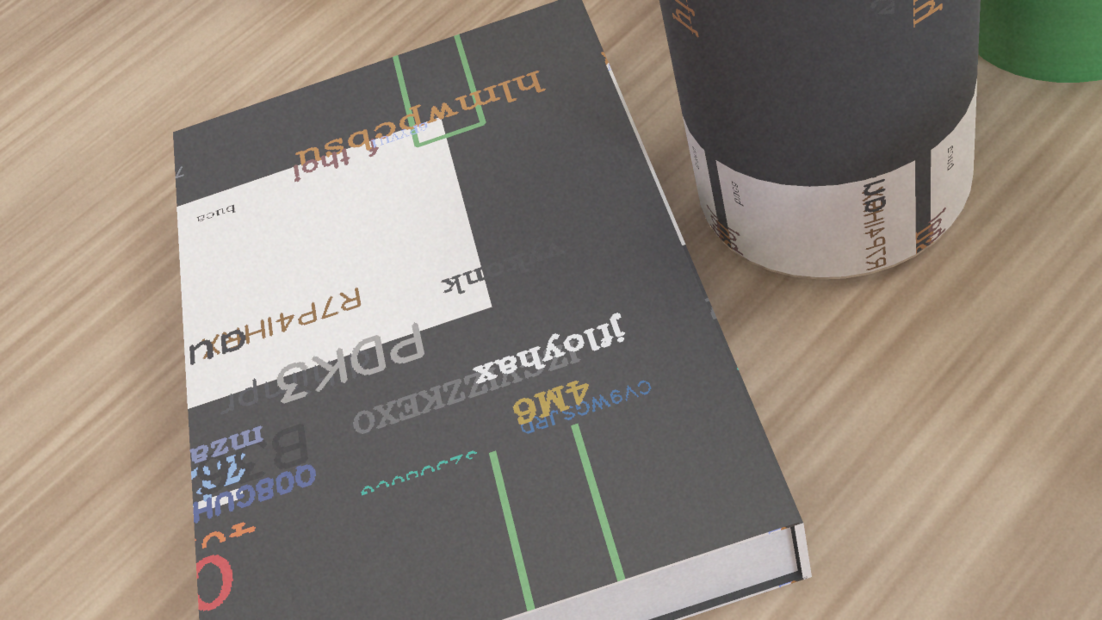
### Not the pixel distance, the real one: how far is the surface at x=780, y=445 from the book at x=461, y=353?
3.2 inches

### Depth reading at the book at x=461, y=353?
12.4 inches

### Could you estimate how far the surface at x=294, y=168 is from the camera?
14.6 inches

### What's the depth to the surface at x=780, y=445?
12.2 inches

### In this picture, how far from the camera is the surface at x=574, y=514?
11.0 inches

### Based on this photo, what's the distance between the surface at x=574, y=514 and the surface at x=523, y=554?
0.6 inches

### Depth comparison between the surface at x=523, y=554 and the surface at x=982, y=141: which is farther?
the surface at x=982, y=141

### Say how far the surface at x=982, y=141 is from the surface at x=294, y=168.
7.7 inches

